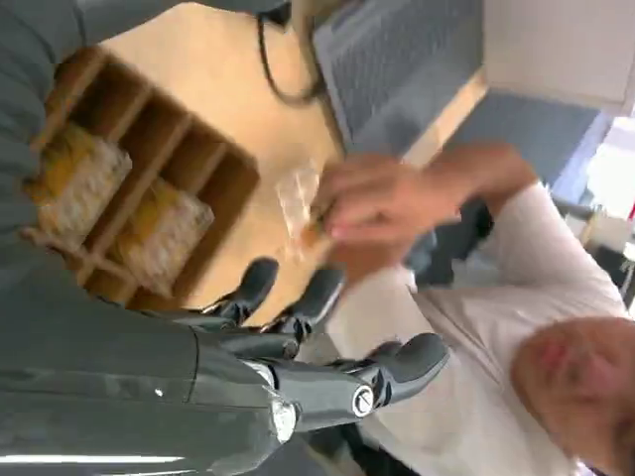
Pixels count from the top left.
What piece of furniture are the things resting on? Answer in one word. Table
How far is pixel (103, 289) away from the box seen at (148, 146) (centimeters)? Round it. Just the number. 8
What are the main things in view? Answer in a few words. Robot hand, person, laptop, divided wooden box, clear-and-yellow packets
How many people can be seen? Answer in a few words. One person
